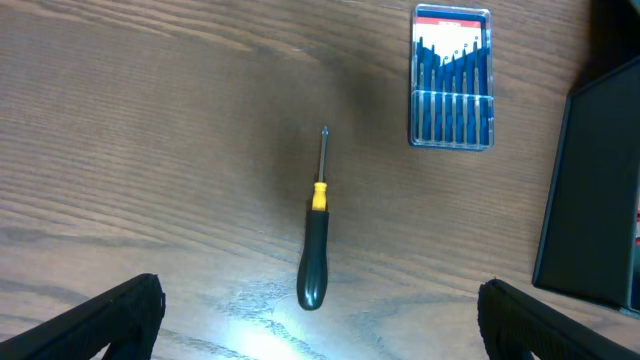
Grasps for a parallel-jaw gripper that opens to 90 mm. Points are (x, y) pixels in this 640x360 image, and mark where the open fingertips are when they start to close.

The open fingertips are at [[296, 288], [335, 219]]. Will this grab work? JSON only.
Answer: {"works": false, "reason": "finger_hits_object"}

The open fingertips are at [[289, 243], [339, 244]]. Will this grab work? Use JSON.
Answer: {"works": true}

